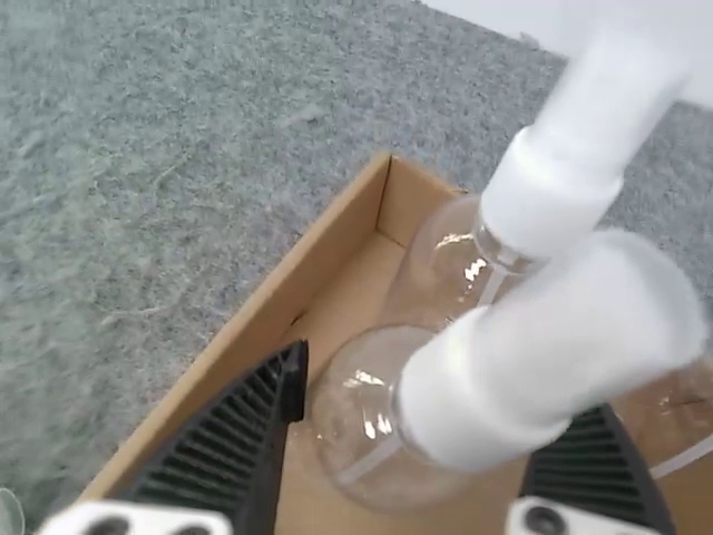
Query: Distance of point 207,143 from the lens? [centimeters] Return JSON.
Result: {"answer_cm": 32.3}
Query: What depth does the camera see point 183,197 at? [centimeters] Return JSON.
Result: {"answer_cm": 29.9}
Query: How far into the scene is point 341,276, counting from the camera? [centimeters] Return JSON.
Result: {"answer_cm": 29.2}
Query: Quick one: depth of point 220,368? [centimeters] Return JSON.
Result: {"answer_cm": 20.1}
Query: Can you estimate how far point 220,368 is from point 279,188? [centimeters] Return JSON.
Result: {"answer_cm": 14.6}
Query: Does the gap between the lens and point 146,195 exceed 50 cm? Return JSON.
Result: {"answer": false}
